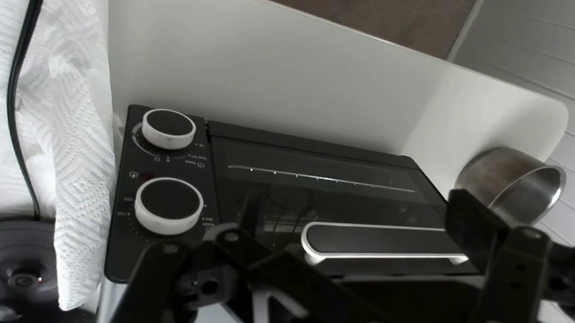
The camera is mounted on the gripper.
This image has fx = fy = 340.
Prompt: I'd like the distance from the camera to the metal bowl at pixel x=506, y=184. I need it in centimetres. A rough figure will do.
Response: 47

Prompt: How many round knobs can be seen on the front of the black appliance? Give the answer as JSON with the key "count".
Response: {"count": 2}

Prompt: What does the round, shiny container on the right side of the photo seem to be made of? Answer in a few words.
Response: Shiny metal, likely stainless steel

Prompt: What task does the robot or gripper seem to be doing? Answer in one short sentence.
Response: It seems to be reaching toward a toaster oven, perhaps to open or close its door.

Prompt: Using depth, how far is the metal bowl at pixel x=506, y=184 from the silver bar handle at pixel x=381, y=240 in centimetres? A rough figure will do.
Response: 33

